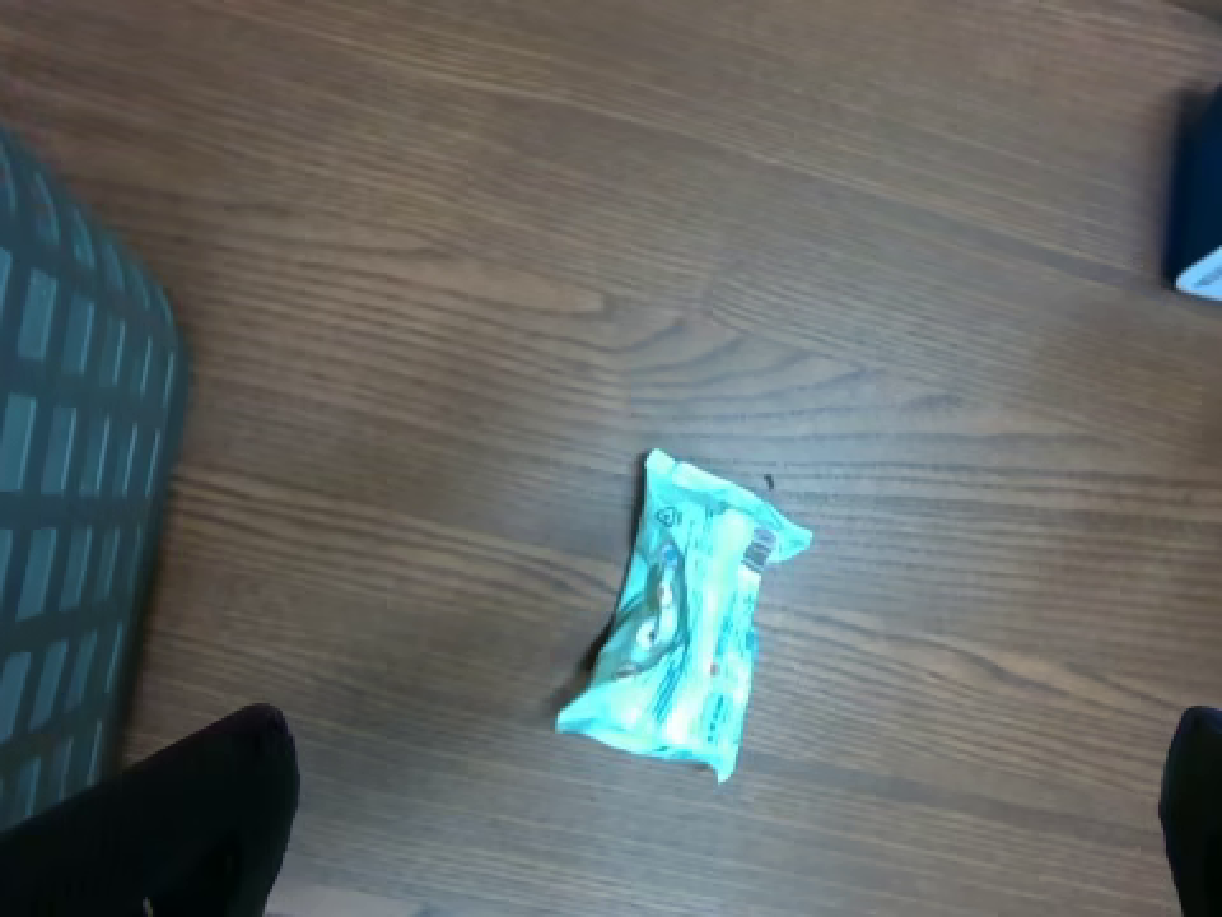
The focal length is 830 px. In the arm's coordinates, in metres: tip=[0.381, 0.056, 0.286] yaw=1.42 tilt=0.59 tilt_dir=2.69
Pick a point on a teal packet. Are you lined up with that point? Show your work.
Teal packet: pixel (658, 709)
Going straight down, the gripper lands at: (594, 599)
Offset right in the image ≈ 0.026 m
Offset up in the image ≈ -0.044 m
Image right, in the arm's axes = (cos(yaw), sin(yaw)) = (cos(1.42), sin(1.42)) = (0.150, 0.989)
Image up, in the arm's axes = (-sin(yaw), cos(yaw)) = (-0.989, 0.150)
Move = offset right · image right + offset up · image up = 0.026 · (0.150, 0.989) + (-0.044) · (-0.989, 0.150) = (0.047, 0.019) m
New position = tip + move = (0.381, 0.056) + (0.047, 0.019) = (0.428, 0.075) m
Length of the move = √(0.047² + 0.019²) = 0.051 m
Lined up (within 0.02 m)? 0.051 ≥ 0.02, so no
